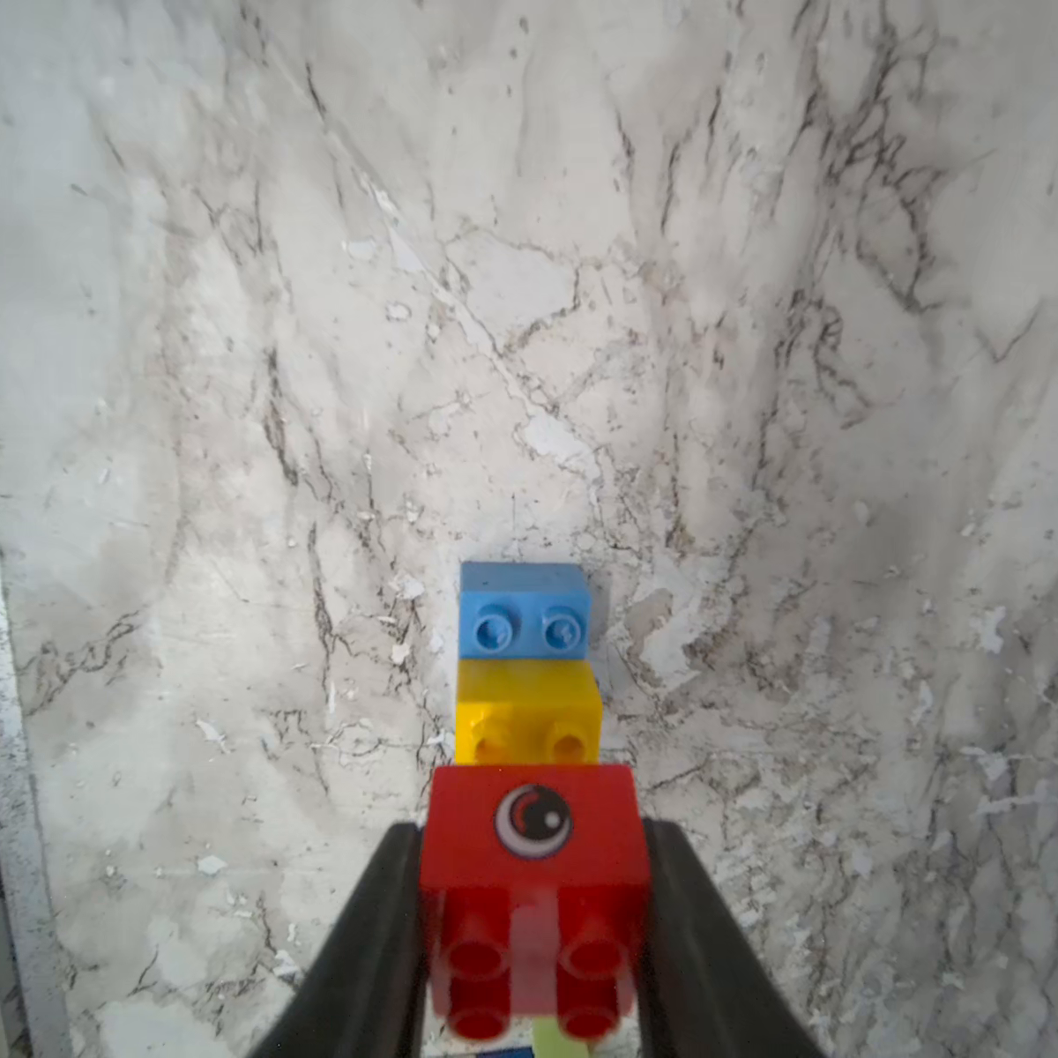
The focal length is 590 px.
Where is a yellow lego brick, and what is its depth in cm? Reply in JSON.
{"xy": [528, 703], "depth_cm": 12.8}
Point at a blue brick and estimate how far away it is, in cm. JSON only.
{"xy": [523, 600], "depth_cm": 14.1}
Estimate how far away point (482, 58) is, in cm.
12.7
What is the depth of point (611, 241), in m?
0.139
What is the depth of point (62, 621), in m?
0.152
